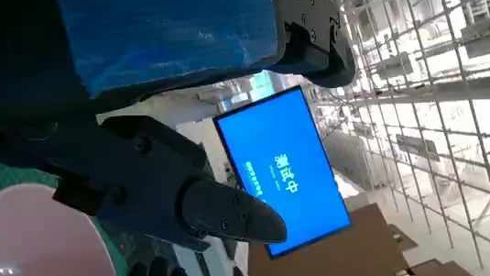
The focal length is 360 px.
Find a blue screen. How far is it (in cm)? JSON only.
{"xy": [281, 170], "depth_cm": 142.4}
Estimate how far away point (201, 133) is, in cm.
147.3
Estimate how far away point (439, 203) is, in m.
4.62
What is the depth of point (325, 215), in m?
1.44
